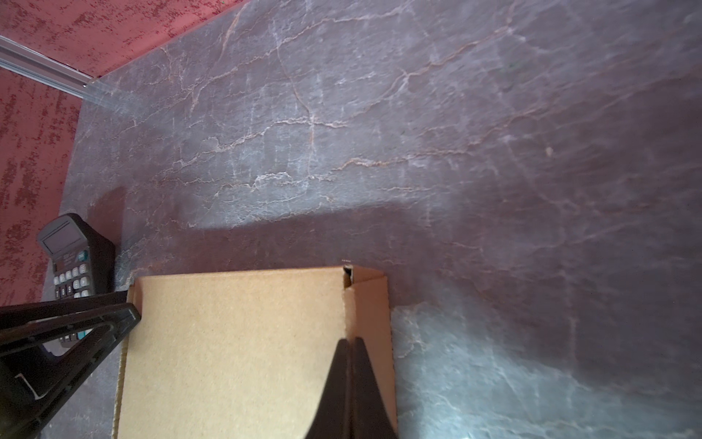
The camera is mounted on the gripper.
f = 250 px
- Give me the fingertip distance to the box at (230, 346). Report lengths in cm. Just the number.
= 8.6
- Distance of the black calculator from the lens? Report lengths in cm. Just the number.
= 28.9
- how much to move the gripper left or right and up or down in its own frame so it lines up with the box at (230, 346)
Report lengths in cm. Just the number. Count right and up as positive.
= [-6.6, -4.2]
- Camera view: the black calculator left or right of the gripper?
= left
